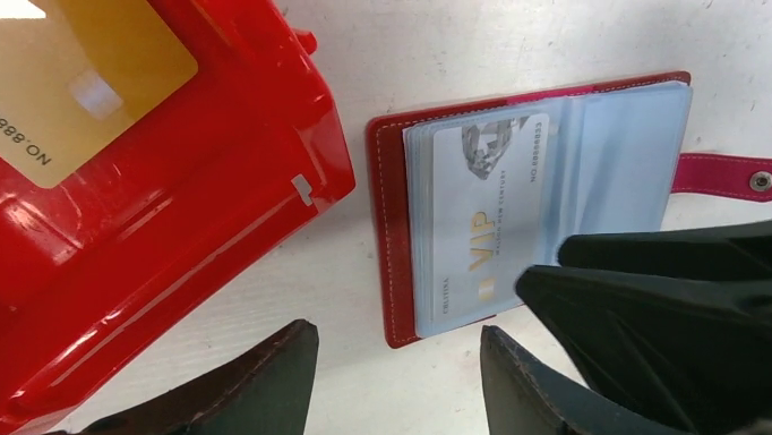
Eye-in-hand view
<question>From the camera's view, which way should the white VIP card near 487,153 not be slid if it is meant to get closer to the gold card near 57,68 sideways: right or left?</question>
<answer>right</answer>
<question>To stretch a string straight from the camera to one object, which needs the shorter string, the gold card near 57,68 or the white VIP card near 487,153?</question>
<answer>the gold card</answer>
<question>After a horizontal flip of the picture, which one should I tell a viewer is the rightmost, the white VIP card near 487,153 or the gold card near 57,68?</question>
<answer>the gold card</answer>
